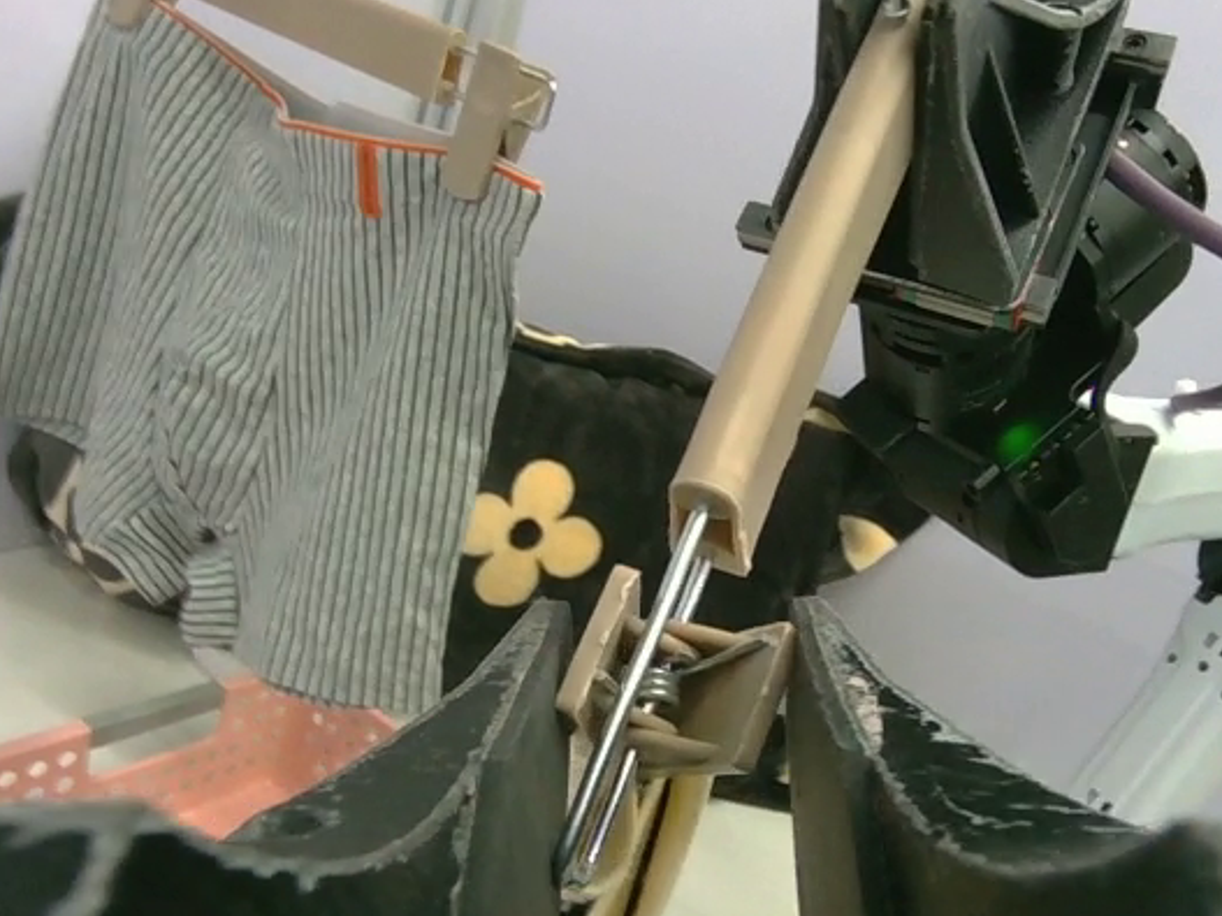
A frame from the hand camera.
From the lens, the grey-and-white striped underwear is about 0.448 m away.
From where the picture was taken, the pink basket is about 0.644 m away.
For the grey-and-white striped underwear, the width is 0.235 m.
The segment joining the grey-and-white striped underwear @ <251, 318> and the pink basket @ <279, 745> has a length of 0.319 m.
